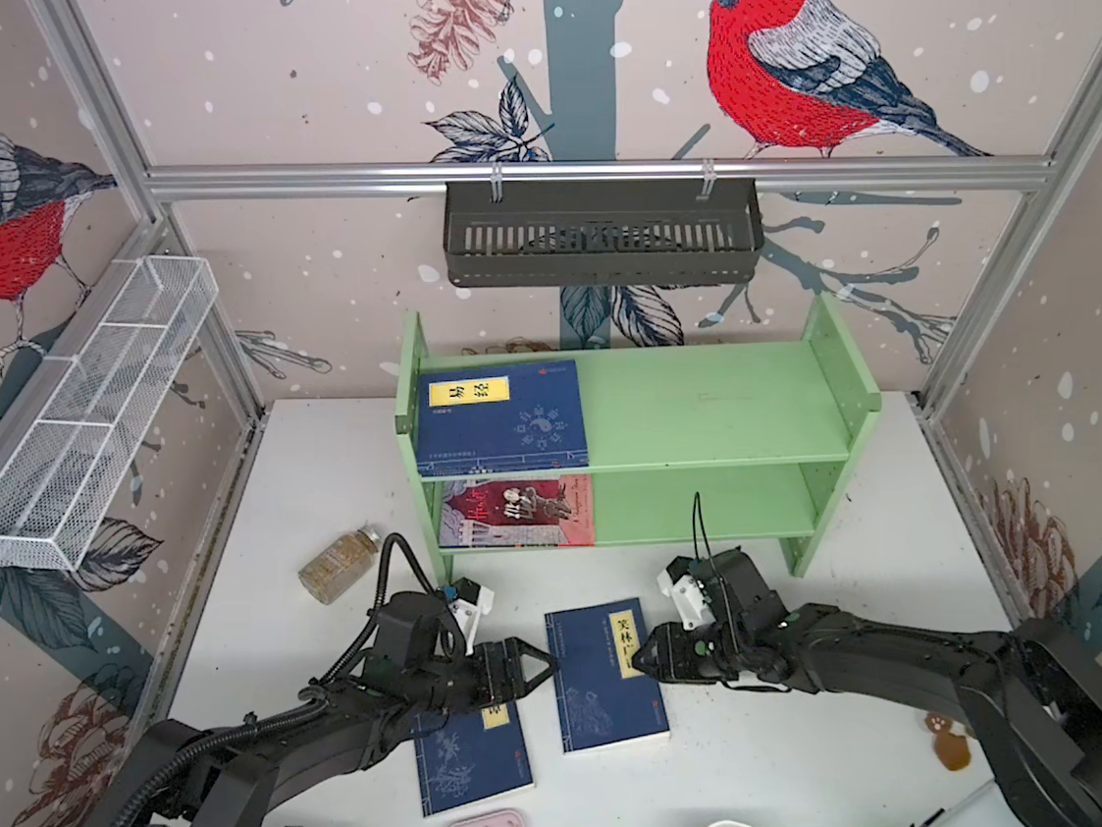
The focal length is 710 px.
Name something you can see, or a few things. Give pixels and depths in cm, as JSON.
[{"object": "red pink Hamlet book", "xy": [494, 512], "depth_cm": 92.5}, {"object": "glass spice jar", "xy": [326, 576], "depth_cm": 95.9}, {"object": "green wooden two-tier shelf", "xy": [678, 455], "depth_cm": 79.0}]
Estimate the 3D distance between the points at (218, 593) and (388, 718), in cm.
47.7
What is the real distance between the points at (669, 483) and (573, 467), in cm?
22.0
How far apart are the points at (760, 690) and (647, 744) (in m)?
0.167
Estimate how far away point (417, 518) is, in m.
0.833
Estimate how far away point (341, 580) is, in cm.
96.9
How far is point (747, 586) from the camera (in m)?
0.733
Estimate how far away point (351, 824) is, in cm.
80.7
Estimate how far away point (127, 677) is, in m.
0.921
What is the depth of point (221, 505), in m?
1.160
